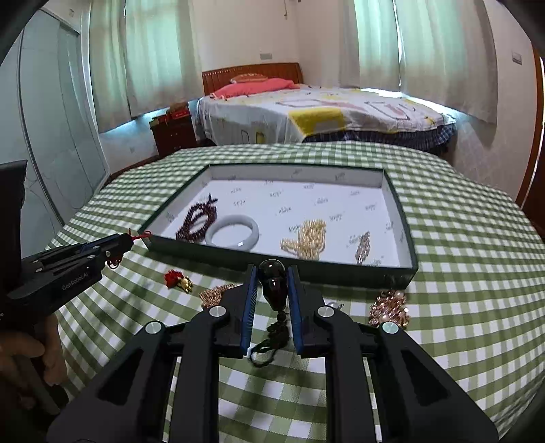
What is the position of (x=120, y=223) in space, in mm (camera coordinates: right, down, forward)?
(-291, 6, 326)

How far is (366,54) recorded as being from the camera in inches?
52.12

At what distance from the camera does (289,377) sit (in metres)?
0.129

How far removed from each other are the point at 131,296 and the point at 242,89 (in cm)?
218.6

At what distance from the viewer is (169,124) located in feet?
5.995

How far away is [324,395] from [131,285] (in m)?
0.241

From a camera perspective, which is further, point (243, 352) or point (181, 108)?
point (181, 108)

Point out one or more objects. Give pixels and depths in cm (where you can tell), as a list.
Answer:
- pale jade bangle [233, 232]
- red-and-gold charm [177, 279]: 20.8 cm

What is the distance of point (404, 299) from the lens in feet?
0.514

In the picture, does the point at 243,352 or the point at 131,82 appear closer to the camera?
the point at 243,352

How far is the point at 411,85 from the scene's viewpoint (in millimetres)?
1148

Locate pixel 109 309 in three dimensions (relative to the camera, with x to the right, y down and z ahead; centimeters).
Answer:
(-19.8, 10.8, 18.0)

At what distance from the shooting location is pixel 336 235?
24.6 centimetres

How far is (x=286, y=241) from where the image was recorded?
0.244 m

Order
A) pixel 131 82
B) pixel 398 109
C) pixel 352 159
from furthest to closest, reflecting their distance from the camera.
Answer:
pixel 131 82, pixel 398 109, pixel 352 159

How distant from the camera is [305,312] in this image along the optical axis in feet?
0.260

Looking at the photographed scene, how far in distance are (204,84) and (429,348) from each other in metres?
2.713

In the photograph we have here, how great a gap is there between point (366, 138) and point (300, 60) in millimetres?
2455
